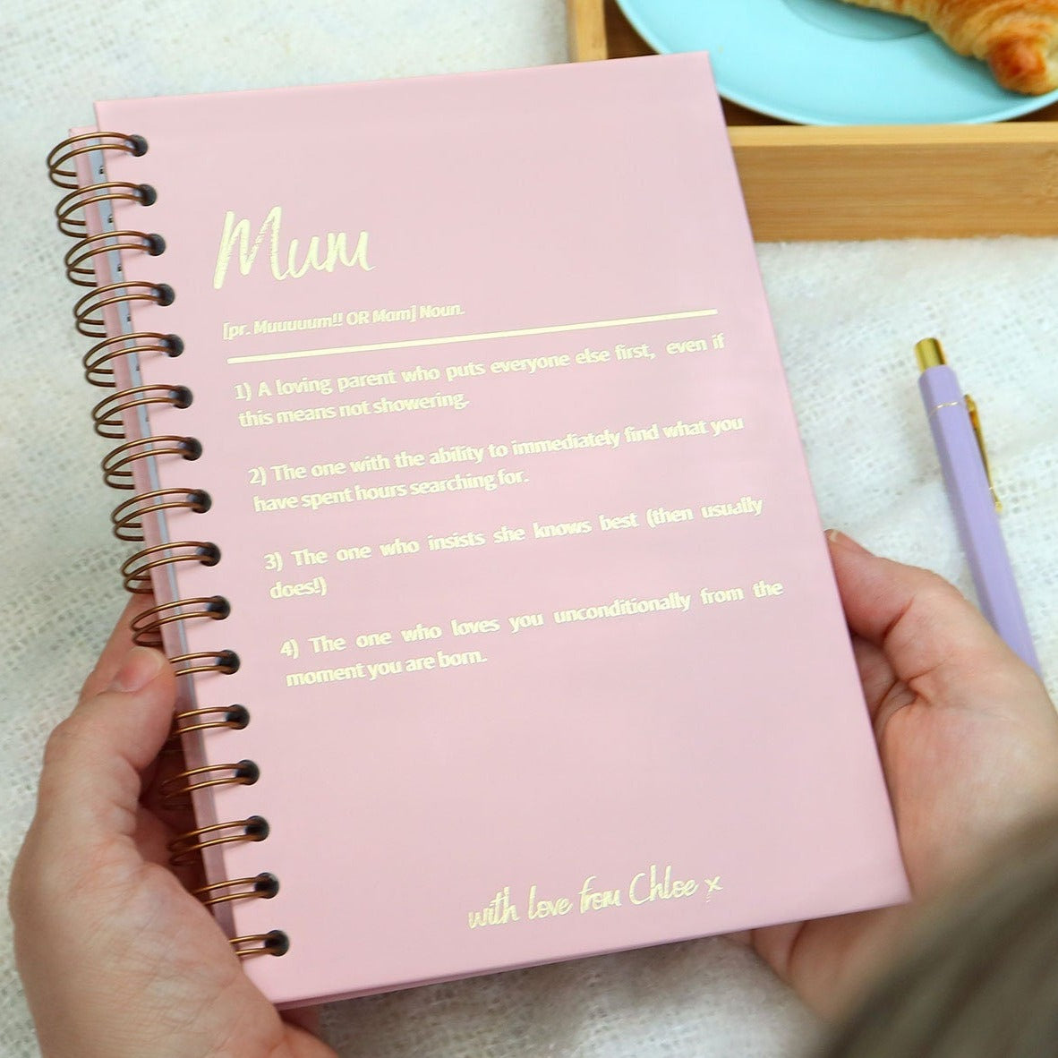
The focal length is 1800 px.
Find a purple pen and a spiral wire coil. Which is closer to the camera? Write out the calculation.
Purple pen: at (972, 496), depth ≈ 48.5 cm
Spiral wire coil: at (156, 500), depth ≈ 41.0 cm
Depths: 41.0 < 48.5
Answer: spiral wire coil
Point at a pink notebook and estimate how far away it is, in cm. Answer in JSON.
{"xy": [473, 524], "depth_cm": 41.3}
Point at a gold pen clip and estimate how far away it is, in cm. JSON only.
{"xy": [982, 447], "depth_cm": 49.1}
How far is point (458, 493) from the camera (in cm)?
41.4
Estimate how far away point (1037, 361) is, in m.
0.512
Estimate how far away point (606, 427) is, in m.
0.420
